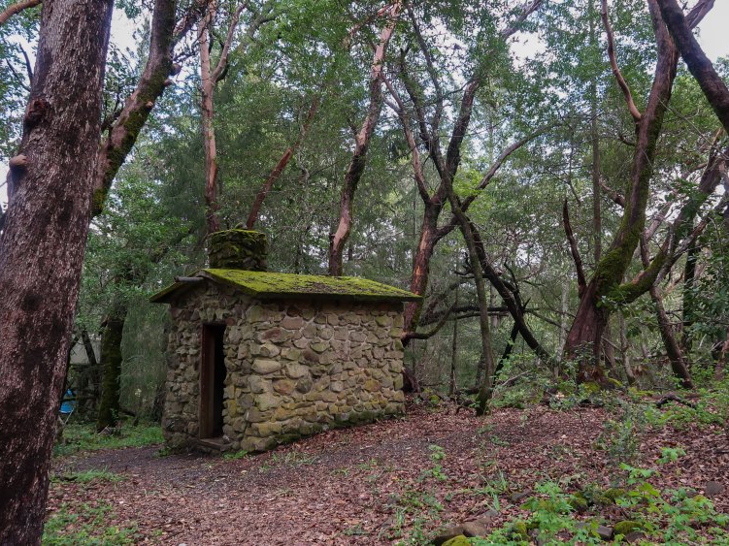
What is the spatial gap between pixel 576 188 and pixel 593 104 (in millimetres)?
3392

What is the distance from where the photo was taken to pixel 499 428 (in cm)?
627

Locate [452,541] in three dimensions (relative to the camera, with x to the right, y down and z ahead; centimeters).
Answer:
(52, 158, 304)

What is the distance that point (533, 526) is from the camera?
318 centimetres

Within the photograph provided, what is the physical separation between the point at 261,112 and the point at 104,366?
7223 millimetres

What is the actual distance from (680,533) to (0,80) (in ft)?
32.8

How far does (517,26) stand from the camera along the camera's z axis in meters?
9.06

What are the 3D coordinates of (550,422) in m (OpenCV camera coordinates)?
(2.26, 1.81, 6.15)

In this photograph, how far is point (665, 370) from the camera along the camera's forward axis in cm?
923

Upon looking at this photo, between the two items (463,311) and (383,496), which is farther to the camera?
(463,311)

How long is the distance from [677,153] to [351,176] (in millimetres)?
6344

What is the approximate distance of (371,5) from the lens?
718 cm

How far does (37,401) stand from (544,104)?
345 inches

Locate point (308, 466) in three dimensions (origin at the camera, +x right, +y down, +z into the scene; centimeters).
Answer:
(-63, 222, 607)

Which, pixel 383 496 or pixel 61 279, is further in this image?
pixel 383 496

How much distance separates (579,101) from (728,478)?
24.9 feet

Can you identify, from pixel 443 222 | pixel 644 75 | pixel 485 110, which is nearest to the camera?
pixel 644 75

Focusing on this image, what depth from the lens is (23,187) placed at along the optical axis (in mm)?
3324

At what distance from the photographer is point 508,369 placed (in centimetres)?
618

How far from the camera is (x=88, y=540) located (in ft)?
13.1

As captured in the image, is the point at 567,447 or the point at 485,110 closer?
the point at 567,447

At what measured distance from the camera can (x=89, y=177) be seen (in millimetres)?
3518

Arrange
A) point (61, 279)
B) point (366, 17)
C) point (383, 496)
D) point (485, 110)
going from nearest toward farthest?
point (61, 279) → point (383, 496) → point (366, 17) → point (485, 110)
